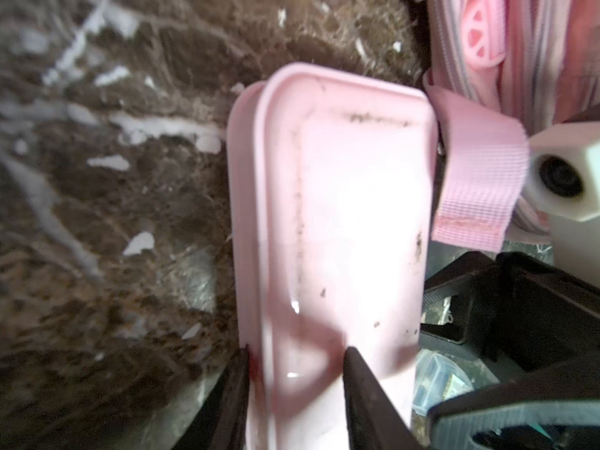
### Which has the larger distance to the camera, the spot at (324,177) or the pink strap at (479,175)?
The pink strap at (479,175)

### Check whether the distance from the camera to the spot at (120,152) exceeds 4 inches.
Nope

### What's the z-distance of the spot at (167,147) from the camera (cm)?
Around 7.5 centimetres

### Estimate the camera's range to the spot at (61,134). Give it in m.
Around 0.061 metres

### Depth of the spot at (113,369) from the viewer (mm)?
Around 78 millimetres

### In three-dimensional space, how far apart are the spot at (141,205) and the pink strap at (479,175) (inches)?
Around 4.8 inches

